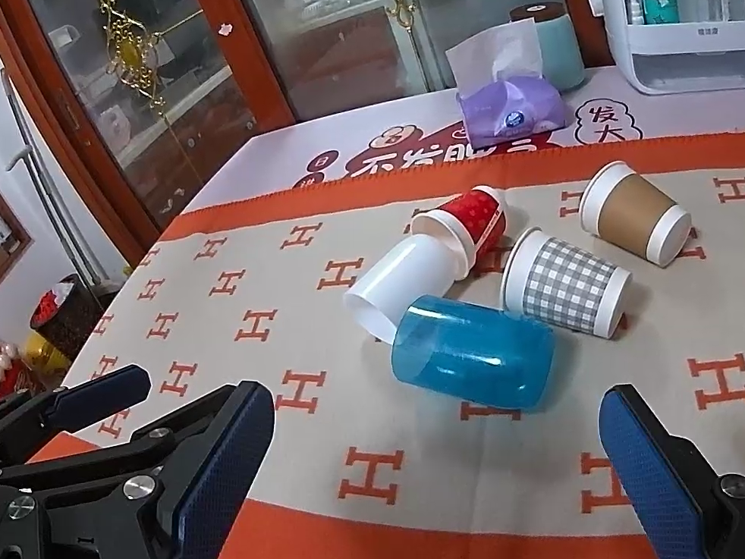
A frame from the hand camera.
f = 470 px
Prompt: Between the white organiser box and the red cup near (468, 223), which is further from where the shot was taken? Answer in JSON.
Response: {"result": "white organiser box"}

Prompt: Checking: how far is the blue plastic cup near (485, 356) from my camera right now? In cm, please. Answer in JSON.
Response: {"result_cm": 31.4}

Prompt: longest dimension the blue plastic cup near (485, 356)
In cm, please. Answer in JSON.
Response: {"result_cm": 11.3}

Prompt: Camera-to-white cup near (417, 267) range? In cm, please. Answer in JSON.
Response: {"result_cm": 40.9}

Prompt: Give me the width of the blue plastic cup near (485, 356), please. In cm, please. Answer in JSON.
Response: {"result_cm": 6.8}

